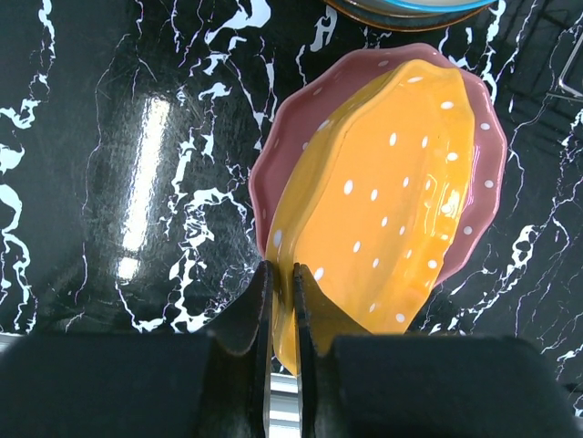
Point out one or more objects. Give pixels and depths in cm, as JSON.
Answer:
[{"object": "orange plate", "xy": [383, 210], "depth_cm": 19.9}, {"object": "pink plate", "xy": [290, 151], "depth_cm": 23.6}]

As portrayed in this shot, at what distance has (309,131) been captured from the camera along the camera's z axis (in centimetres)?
23.6

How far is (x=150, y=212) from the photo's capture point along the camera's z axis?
0.270 metres

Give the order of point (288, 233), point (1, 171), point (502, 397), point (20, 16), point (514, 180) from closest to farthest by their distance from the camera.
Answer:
point (502, 397) → point (288, 233) → point (20, 16) → point (1, 171) → point (514, 180)

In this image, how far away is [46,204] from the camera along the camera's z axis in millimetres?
256

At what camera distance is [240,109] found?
0.258 meters

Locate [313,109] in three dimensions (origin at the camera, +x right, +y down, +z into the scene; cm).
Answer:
(1.3, -7.3, 22.8)

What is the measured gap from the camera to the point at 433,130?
20.5 centimetres

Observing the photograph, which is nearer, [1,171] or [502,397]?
[502,397]

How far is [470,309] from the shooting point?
34.9 centimetres

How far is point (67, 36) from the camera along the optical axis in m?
0.227

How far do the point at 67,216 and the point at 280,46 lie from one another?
0.652 ft

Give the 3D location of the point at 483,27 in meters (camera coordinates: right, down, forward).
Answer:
(0.145, -0.148, 0.267)

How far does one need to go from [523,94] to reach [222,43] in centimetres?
24.3

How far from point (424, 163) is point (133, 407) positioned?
0.211 metres

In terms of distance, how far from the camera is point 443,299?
0.340 meters

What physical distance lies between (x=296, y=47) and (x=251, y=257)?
16.3cm

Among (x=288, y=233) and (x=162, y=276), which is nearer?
(x=288, y=233)
